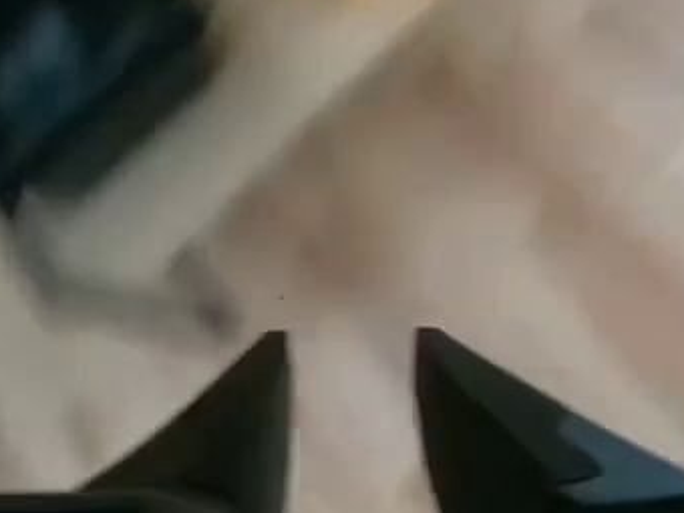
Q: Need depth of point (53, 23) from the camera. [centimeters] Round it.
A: roughly 28 cm
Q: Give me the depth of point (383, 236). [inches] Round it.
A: roughly 16 in
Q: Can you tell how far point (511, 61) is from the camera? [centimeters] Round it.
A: roughly 40 cm
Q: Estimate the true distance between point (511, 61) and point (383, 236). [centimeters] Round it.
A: roughly 13 cm
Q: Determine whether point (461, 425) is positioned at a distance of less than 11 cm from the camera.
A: yep
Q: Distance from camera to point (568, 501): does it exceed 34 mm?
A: yep
